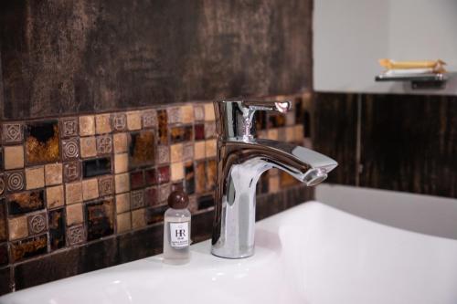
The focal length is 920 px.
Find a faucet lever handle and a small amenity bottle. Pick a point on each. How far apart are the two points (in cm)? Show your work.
Faucet lever handle: at (268, 105), depth: about 98.4 cm
Small amenity bottle: at (176, 229), depth: about 99.0 cm
Difference across the image: about 16.5 cm
Depth difference = 99.0 - 98.4 = 0.6 cm
Total distance = sqrt(difference across the image^2 + depth difference^2) = sqrt(16.5^2 + 0.6^2) = 16.5 cm
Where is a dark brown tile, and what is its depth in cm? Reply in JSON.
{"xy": [42, 141], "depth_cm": 94.8}
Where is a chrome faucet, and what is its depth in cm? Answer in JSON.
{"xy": [248, 172], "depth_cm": 102.0}
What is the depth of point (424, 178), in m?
1.250
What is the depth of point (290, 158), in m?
0.964
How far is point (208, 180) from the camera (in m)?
1.161
